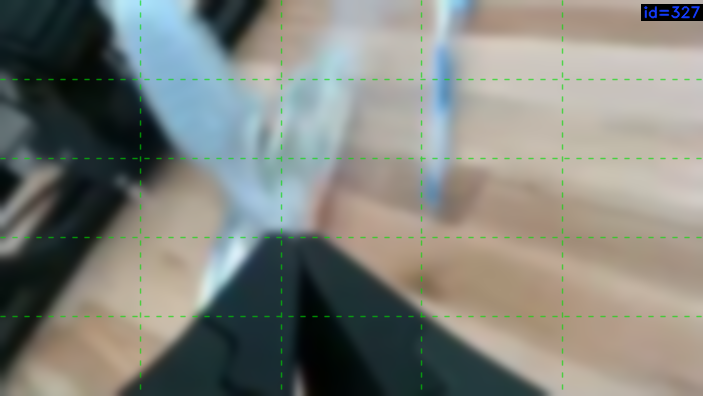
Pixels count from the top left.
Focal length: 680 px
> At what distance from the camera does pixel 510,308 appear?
Approx. 347 mm.
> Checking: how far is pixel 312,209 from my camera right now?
Approx. 439 mm.
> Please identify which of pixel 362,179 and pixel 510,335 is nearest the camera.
Pixel 510,335.
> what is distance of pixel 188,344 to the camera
Approx. 69 mm.
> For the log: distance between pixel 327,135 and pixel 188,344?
Approx. 408 mm.
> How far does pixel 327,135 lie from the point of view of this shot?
Approx. 473 mm.
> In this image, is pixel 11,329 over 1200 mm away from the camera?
No.
